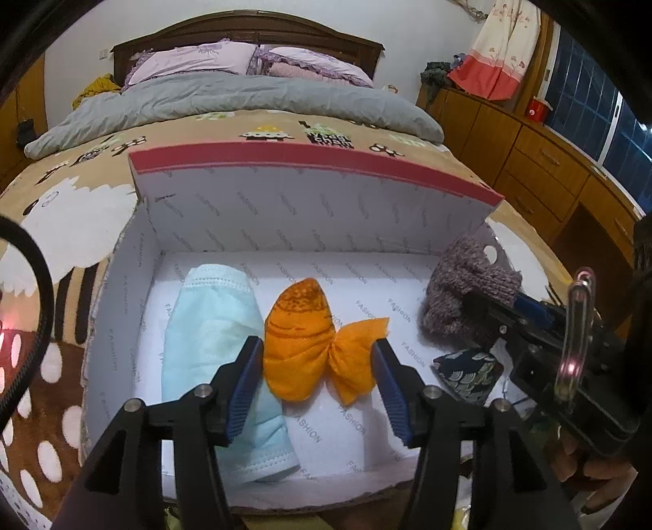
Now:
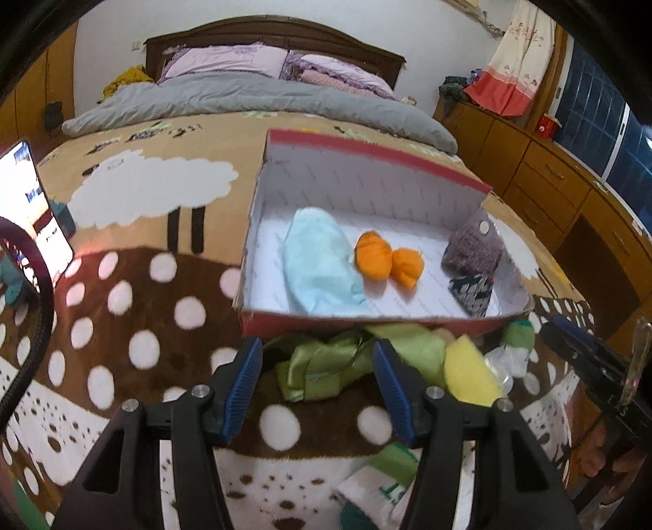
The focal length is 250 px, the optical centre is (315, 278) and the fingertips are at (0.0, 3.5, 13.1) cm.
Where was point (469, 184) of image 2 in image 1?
[470, 194]
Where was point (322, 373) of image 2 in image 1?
out of view
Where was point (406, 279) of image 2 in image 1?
[347, 395]
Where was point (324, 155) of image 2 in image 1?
[219, 177]
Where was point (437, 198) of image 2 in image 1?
[420, 216]
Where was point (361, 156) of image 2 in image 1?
[284, 170]
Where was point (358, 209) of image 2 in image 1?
[296, 245]
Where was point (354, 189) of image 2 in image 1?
[283, 219]
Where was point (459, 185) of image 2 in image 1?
[455, 195]
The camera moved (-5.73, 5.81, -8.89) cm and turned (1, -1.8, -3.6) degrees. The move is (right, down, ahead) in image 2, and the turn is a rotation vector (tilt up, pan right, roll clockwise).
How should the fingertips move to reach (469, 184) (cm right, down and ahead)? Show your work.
Same point in image 1: (470, 194)
Lens distortion: too large to triangulate
Depth ≈ 24.1 cm
Right of the camera ≈ 18.4 cm
Down from the camera ≈ -11.2 cm
Offset = (right, down, depth) - fingertips = (18.4, -11.2, 24.1) - (0.0, 3.5, 13.1) = (18.4, -14.7, 11.0) cm
If I closed now, would that point be between the fingertips? no
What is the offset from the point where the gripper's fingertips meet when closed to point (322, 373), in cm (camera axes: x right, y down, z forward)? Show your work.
Same point in image 1: out of view, so can't triangulate
Depth ≈ 14.5 cm
Right of the camera ≈ 0.5 cm
Down from the camera ≈ 5.8 cm
Offset = (right, down, depth) - fingertips = (0.5, 5.8, 14.5) - (0.0, 3.5, 13.1) = (0.5, 2.3, 1.4) cm
If I closed now, would that point be between the fingertips? no
